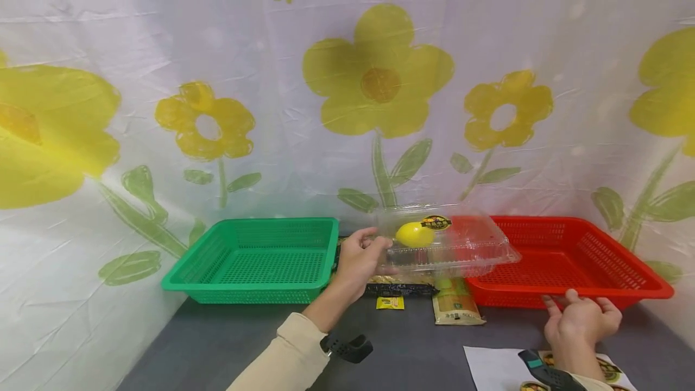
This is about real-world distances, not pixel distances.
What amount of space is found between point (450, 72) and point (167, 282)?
73.8 centimetres

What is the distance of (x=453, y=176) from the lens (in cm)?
64.7

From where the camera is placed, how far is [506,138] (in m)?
0.59

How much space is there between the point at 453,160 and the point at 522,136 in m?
0.15

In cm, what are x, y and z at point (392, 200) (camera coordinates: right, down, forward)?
(9.6, 1.3, 69.3)

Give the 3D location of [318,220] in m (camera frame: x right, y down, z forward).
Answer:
(-0.104, 0.077, 0.736)

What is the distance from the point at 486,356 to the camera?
1.545ft

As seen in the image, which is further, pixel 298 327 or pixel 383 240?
pixel 383 240

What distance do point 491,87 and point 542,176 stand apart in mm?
282

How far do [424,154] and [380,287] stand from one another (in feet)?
1.15

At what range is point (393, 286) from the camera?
59.0 centimetres

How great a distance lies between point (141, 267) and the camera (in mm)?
511

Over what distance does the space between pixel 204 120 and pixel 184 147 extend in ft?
0.25

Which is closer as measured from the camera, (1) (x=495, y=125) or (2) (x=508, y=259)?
(2) (x=508, y=259)

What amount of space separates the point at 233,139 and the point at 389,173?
0.36m

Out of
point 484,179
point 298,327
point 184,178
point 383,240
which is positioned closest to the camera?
point 298,327

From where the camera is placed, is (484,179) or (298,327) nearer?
(298,327)

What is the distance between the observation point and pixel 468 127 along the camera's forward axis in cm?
57.6

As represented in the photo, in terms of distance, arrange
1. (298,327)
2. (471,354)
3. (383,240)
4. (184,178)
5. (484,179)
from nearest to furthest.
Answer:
(298,327) → (383,240) → (471,354) → (184,178) → (484,179)

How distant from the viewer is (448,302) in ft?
1.84

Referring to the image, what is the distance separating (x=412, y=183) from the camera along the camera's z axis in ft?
2.16

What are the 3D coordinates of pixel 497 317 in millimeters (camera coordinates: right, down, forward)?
(285, 270, 530)

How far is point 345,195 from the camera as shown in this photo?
0.68 m
